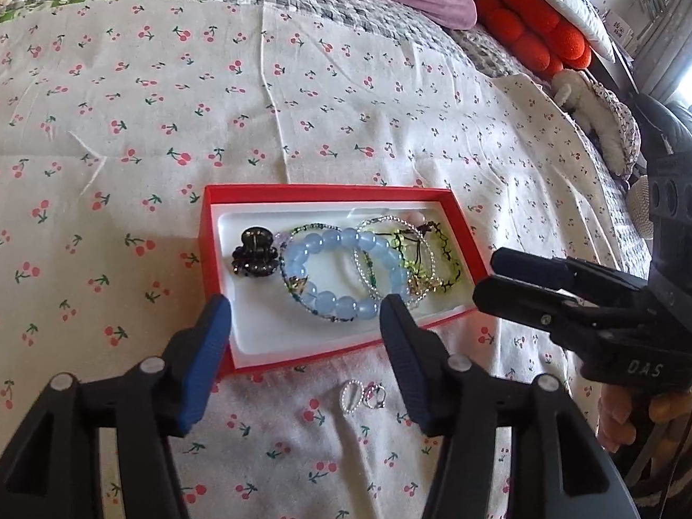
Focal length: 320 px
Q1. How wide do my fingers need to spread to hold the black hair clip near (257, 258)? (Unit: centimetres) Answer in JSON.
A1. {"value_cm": 2.2}

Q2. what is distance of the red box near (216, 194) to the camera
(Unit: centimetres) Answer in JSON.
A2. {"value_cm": 16.2}

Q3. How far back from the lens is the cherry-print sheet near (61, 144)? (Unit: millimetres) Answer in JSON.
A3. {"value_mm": 180}

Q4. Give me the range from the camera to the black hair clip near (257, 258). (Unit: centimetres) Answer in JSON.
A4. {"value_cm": 15.4}

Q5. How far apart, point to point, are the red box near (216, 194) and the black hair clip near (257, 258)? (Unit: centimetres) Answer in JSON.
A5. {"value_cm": 3.9}

